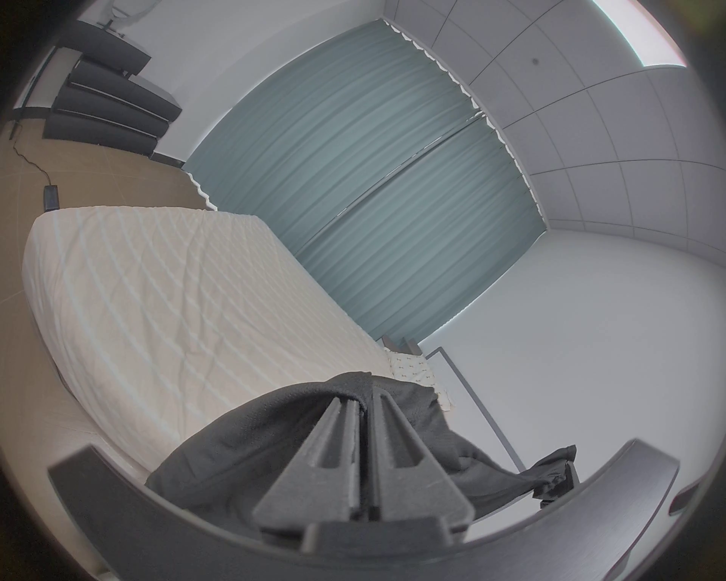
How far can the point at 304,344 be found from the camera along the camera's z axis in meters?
0.854

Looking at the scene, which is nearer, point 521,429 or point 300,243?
point 521,429

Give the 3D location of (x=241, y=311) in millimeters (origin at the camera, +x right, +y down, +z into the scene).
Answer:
(-436, 78, 642)

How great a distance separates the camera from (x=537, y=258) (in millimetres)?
1757

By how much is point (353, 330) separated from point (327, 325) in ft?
1.300

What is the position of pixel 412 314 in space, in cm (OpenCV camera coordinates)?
(55.5, 27.2, 213.3)

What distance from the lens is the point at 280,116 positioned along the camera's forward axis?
1442 millimetres

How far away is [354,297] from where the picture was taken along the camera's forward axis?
2027 mm

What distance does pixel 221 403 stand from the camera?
1.191ft

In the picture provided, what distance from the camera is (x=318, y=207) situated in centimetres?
174.4

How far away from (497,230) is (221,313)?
8.151ft

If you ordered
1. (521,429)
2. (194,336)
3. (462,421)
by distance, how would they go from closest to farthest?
1. (194,336)
2. (521,429)
3. (462,421)

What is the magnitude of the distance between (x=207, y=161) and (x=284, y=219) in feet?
3.795

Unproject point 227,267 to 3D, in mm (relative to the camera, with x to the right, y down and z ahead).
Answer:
(-562, -93, 721)

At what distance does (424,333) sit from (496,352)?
917 mm

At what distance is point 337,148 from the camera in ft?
5.218

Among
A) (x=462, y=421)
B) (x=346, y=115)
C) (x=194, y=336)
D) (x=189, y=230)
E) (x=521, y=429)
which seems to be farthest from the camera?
(x=346, y=115)

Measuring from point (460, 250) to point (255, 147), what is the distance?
235.1cm

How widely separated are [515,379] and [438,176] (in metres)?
1.892

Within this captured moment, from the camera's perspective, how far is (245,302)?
696 millimetres

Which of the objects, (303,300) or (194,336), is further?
(303,300)

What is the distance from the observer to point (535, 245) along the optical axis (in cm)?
190.8

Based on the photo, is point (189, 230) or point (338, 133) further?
point (338, 133)
